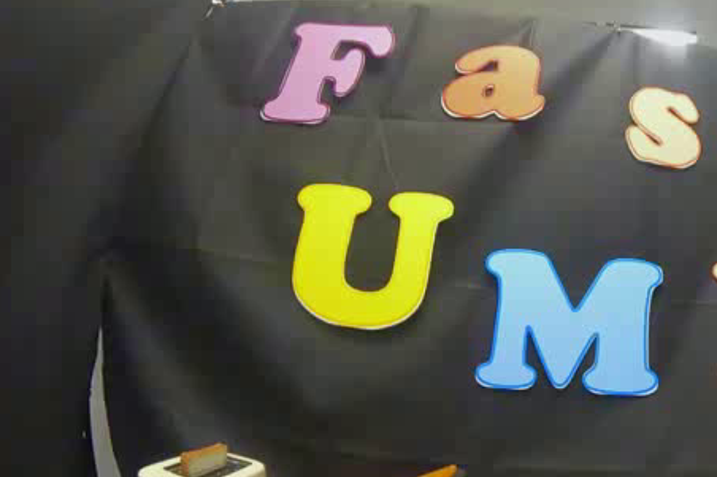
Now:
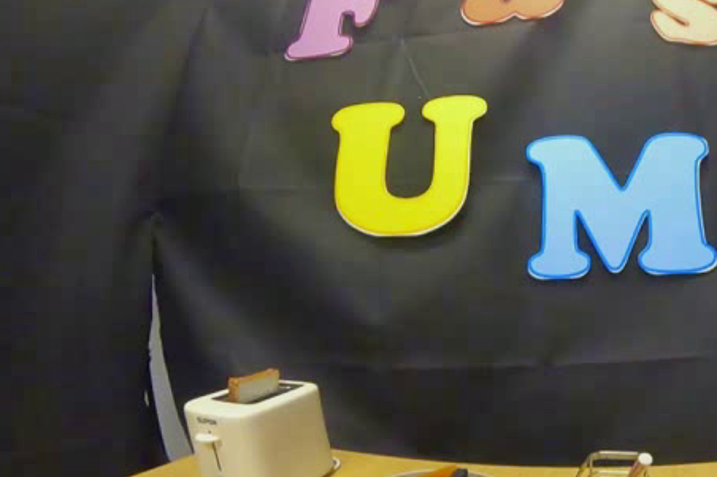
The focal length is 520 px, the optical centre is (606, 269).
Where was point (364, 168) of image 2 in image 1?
[324, 253]
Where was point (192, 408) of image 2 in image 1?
[146, 475]
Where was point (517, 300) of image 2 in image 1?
[462, 404]
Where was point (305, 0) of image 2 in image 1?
[289, 55]
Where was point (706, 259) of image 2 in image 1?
[647, 383]
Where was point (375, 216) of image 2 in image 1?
[331, 304]
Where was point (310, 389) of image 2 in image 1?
[257, 467]
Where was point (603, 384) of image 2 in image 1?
out of view
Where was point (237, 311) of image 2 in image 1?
[183, 368]
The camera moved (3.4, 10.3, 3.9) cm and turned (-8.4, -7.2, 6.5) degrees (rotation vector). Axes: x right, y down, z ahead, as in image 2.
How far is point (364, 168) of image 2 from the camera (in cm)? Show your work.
Match in image 1: (324, 253)
Lens distortion: too large to triangulate
Depth by eye ≈ 91.4 cm
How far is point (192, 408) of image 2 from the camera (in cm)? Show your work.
Match in image 1: (146, 475)
Lens distortion: too large to triangulate
Depth by eye ≈ 47.7 cm
